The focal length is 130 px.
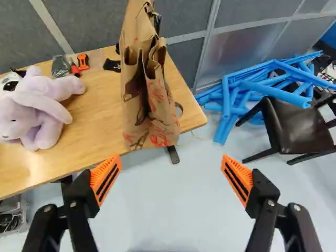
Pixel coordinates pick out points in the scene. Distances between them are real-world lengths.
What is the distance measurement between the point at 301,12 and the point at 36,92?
190.8cm

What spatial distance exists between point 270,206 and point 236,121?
52.51 inches

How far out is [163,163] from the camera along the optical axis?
1.11 meters

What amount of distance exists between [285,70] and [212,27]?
1052 millimetres

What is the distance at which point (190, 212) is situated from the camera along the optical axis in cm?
95.4

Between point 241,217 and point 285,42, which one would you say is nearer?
point 241,217

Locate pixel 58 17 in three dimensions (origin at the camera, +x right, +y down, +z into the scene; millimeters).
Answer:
(-500, -495, 516)

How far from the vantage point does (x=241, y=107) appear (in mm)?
1230

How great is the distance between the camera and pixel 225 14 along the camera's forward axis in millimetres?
794

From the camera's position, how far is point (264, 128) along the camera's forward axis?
128.9 centimetres

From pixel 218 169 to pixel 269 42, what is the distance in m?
1.31

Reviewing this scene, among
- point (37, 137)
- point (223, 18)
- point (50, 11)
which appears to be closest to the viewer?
point (37, 137)

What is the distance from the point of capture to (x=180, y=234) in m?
0.90

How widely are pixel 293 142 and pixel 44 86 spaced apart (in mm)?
1235

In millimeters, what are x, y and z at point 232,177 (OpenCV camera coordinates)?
(71, 55, 149)

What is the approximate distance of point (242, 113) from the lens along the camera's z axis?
1.15 metres

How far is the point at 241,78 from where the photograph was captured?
4.724 ft

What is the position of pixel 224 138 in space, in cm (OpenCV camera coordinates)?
(48.3, 7.1, 117.7)

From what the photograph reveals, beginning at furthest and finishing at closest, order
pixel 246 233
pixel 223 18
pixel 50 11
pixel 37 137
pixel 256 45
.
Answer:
pixel 256 45 → pixel 246 233 → pixel 223 18 → pixel 50 11 → pixel 37 137

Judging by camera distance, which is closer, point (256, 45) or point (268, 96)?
point (268, 96)

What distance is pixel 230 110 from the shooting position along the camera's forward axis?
1154mm

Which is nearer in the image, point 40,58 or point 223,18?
point 40,58

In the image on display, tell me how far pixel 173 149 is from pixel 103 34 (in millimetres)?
898
